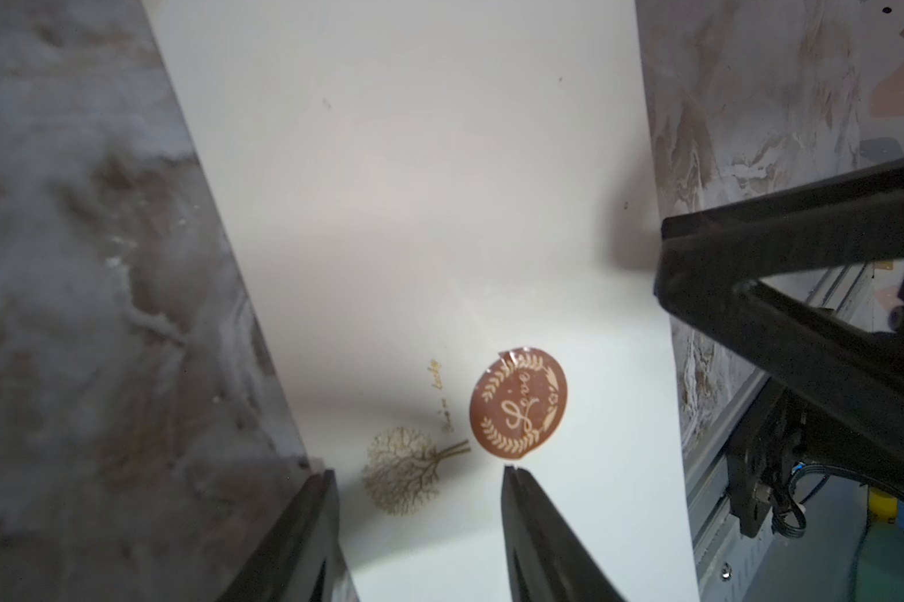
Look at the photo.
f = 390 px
How far is the seal from the end effector fingertips, in inches? Return JSON.
Answer:
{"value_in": 1.6}
